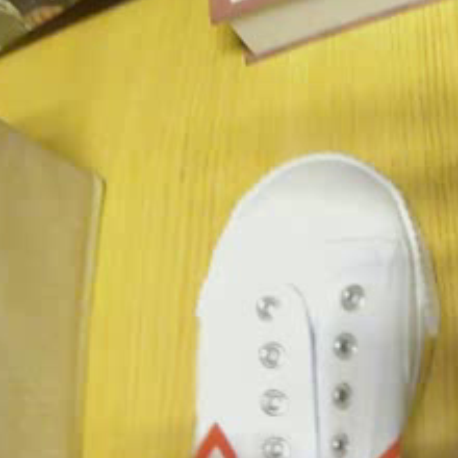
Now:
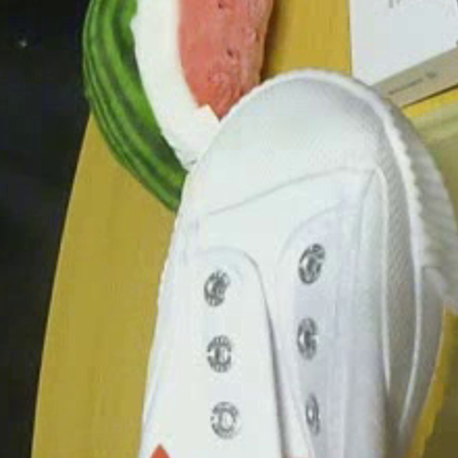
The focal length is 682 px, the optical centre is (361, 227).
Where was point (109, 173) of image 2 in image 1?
out of view
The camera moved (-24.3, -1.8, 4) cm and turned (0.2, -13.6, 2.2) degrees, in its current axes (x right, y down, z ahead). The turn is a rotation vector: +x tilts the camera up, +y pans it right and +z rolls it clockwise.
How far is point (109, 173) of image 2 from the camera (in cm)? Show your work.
In image 1: out of view, so can't triangulate
Estimated depth ≈ 66.1 cm
